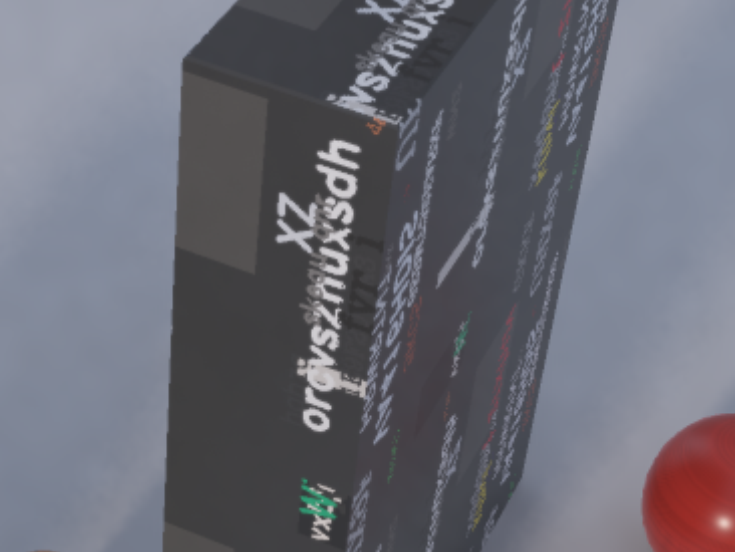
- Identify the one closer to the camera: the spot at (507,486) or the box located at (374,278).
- The box located at (374,278) is nearer.
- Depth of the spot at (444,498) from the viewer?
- 66.2cm or so.
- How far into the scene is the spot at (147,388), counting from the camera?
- 80.9cm from the camera.
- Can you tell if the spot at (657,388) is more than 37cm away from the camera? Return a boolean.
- true
